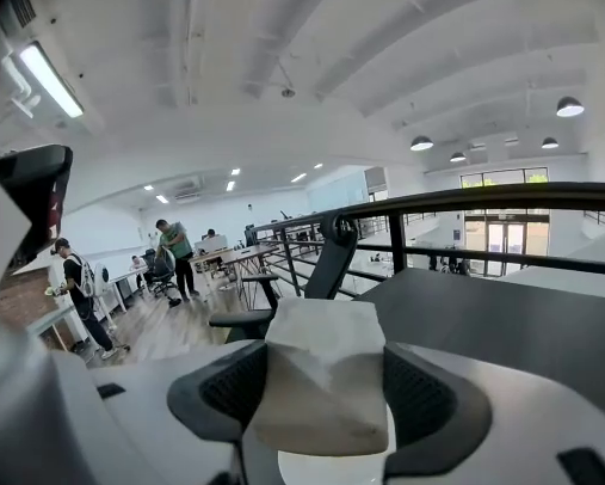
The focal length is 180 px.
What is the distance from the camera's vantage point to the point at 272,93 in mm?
3249

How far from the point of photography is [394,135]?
505.7 cm

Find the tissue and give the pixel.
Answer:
(321,363)

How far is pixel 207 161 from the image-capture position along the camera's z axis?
10.025 ft

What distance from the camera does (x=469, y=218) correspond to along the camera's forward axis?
5.968 meters

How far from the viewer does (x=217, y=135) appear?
3086mm

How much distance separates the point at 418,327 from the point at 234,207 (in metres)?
8.113

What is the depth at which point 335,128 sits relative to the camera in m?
4.159

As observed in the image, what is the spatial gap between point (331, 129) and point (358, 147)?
3.062ft

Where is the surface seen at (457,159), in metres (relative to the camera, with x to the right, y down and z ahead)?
(5.181, -3.002, 4.633)

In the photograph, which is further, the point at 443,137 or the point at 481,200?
the point at 443,137

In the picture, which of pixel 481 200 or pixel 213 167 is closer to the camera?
pixel 481 200

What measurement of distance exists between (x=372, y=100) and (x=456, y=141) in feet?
12.522

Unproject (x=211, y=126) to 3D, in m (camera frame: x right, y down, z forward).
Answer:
(-1.740, -2.192, 3.010)

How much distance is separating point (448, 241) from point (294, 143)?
7.687 m

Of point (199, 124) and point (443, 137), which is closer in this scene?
point (199, 124)

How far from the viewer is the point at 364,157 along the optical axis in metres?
4.629

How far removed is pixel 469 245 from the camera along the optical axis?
611.5 centimetres
